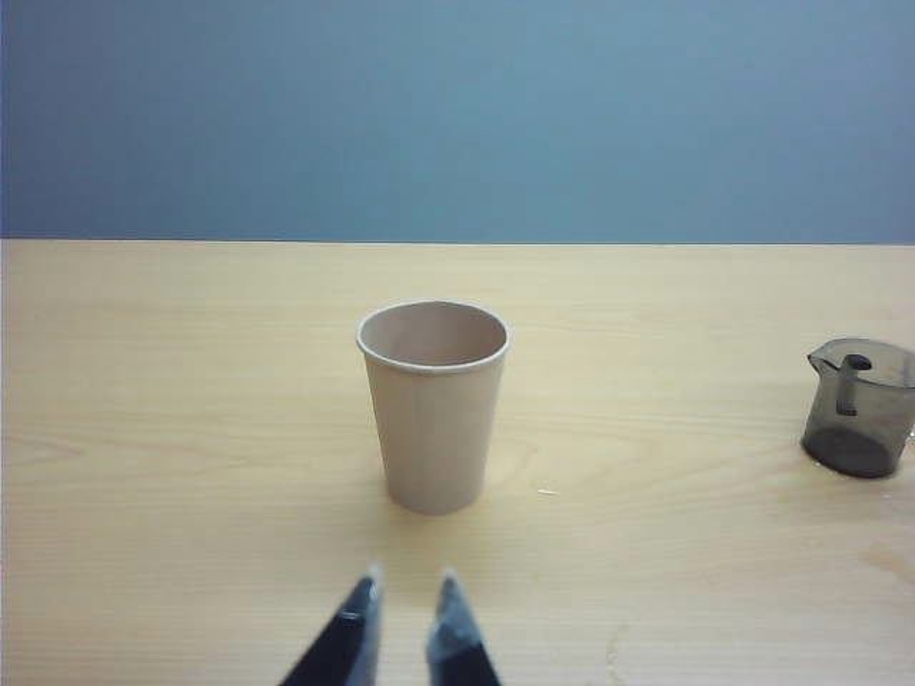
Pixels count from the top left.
**Robot, how far forward along the approach axis is the paper cup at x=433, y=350 from your fingertips?**
approximately 0.238 m

